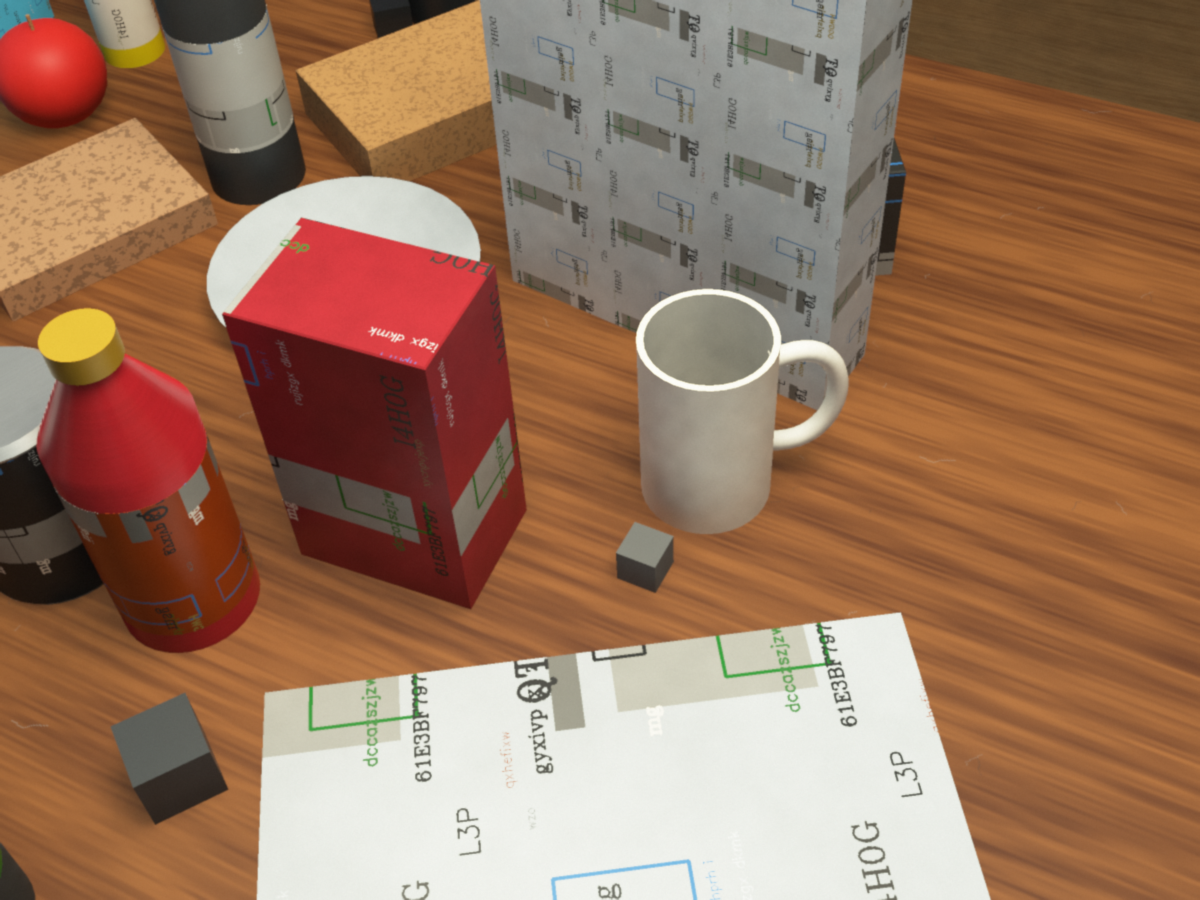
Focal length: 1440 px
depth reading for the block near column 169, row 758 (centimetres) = 60.5
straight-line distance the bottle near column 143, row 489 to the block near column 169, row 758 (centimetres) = 11.4
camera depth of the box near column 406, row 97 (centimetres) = 90.3
